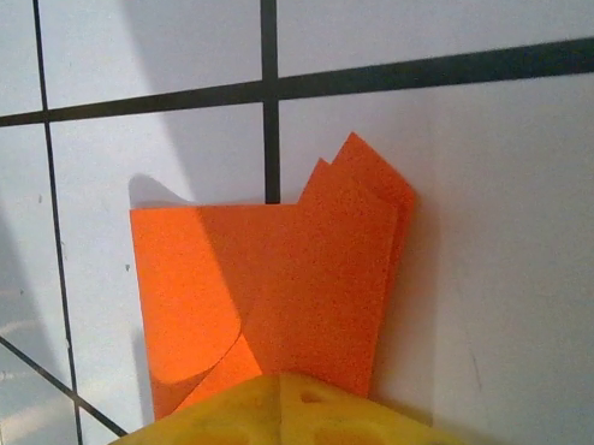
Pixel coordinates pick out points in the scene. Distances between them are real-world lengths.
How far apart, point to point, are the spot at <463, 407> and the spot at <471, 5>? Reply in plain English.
The straight-line distance between the spot at <463, 407> and the spot at <471, 5> is 5.6 centimeters.
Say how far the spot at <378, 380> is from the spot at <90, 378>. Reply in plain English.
The distance separating the spot at <378, 380> and the spot at <90, 378> is roughly 11.5 centimeters.
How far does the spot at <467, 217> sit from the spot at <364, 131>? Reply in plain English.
Measured point to point, the spot at <364, 131> and the spot at <467, 217> are 2.0 centimeters apart.
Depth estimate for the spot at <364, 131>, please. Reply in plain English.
The distance from the camera to the spot at <364, 131> is 7.6 centimeters.
